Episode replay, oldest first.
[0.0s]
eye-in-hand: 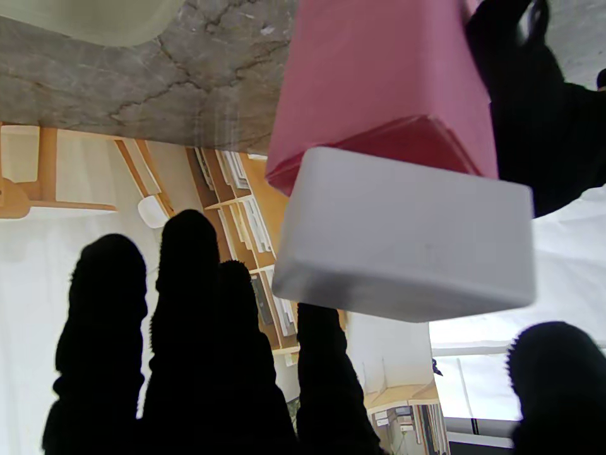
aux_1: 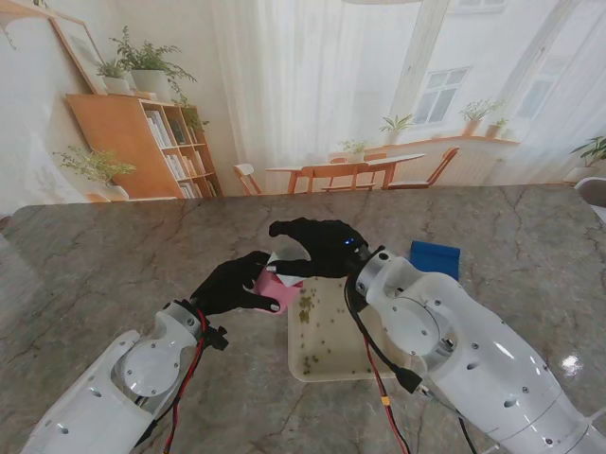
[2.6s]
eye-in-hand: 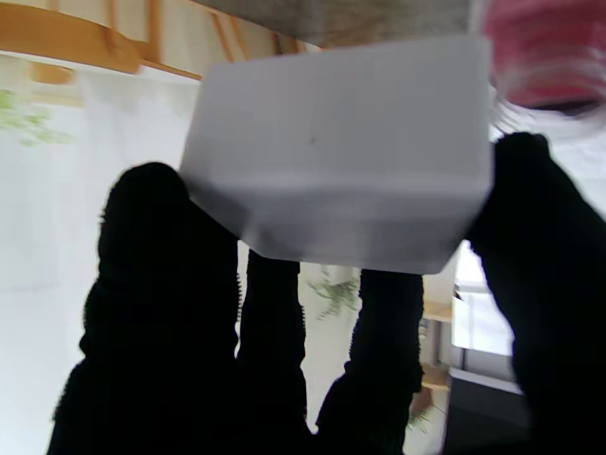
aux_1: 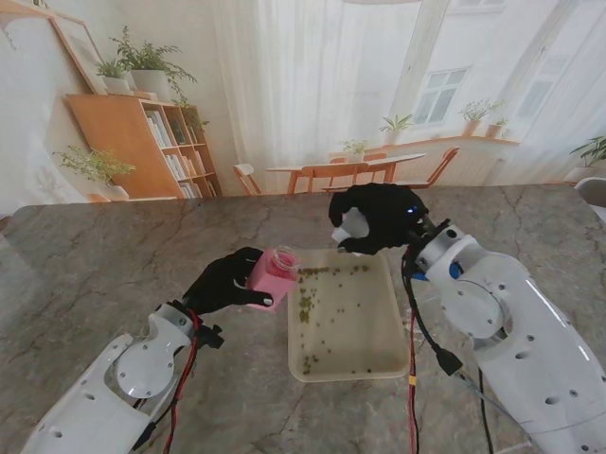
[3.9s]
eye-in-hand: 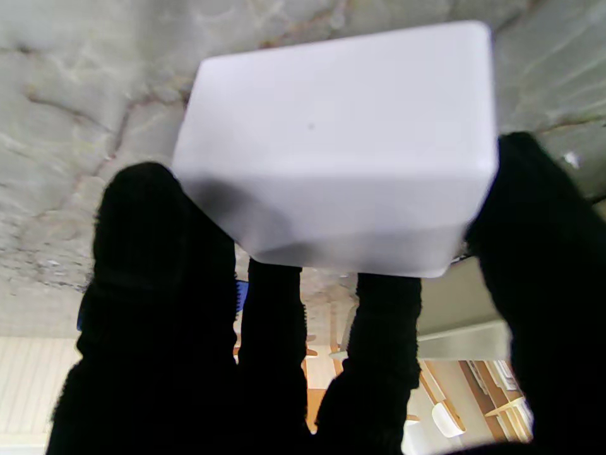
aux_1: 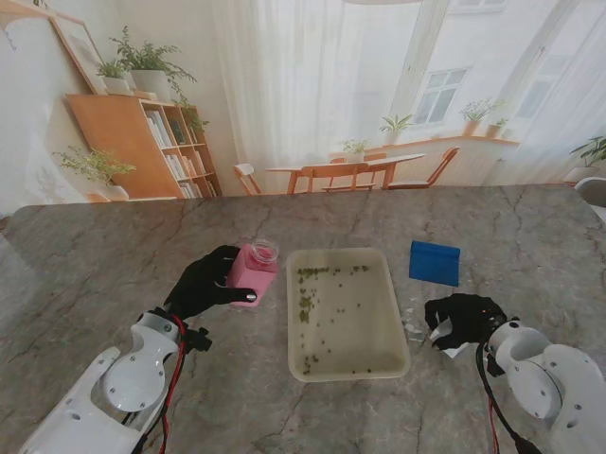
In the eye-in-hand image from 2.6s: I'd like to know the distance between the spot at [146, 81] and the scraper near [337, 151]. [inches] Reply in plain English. ~15.6 inches
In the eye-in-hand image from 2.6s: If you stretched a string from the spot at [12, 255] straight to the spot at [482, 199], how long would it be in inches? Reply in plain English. Approximately 13.9 inches.
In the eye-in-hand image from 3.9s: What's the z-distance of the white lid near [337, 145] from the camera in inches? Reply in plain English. About 2.6 inches.
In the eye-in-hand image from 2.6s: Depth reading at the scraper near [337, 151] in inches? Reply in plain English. It's 2.7 inches away.
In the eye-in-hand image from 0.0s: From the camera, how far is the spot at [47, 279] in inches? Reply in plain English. Depth: 13.0 inches.
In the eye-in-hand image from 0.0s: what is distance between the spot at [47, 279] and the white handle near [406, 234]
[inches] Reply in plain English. About 14.9 inches, straight-line.
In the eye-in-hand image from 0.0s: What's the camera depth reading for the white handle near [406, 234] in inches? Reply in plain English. Close to 3.5 inches.
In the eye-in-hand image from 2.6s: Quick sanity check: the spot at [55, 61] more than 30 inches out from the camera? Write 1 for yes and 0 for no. 0
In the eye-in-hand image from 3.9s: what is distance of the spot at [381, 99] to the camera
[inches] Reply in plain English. Around 2.6 inches.
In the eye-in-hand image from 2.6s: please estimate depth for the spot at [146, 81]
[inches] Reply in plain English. Somewhere near 15.0 inches.
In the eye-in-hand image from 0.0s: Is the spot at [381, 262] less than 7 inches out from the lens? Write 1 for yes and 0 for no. 1
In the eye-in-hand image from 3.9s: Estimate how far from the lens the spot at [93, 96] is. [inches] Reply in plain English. 3.2 inches, roughly.
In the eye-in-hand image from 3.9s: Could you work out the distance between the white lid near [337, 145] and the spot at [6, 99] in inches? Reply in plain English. The distance is about 3.4 inches.
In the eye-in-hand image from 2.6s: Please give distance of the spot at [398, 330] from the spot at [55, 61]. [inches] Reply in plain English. Just about 15.5 inches.
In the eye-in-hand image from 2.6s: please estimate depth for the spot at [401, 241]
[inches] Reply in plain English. Depth: 3.4 inches.
